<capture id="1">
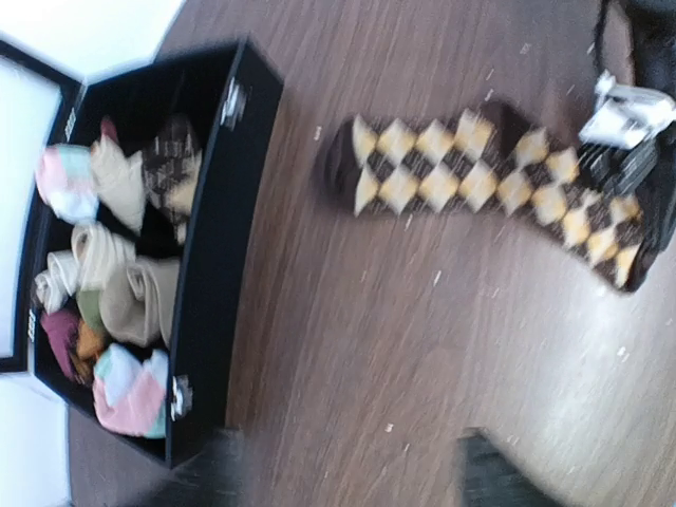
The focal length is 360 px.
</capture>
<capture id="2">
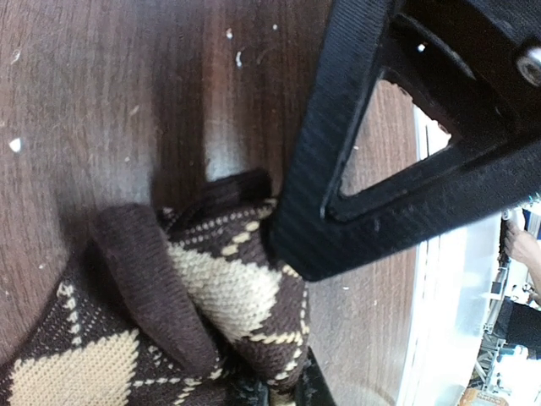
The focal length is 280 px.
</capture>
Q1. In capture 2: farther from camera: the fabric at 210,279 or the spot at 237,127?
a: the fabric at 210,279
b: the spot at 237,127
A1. b

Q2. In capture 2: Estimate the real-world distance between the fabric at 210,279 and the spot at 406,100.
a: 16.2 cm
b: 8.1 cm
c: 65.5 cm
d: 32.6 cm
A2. a

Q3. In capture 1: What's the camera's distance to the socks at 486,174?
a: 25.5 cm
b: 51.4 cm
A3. a

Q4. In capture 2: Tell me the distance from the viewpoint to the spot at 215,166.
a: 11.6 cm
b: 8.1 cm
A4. b

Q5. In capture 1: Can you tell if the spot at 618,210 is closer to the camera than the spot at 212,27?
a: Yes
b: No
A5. a

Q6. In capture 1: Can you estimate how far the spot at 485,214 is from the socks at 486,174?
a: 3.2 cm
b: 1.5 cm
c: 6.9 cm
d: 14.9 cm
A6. a

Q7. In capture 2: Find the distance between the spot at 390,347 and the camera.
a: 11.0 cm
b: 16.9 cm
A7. b

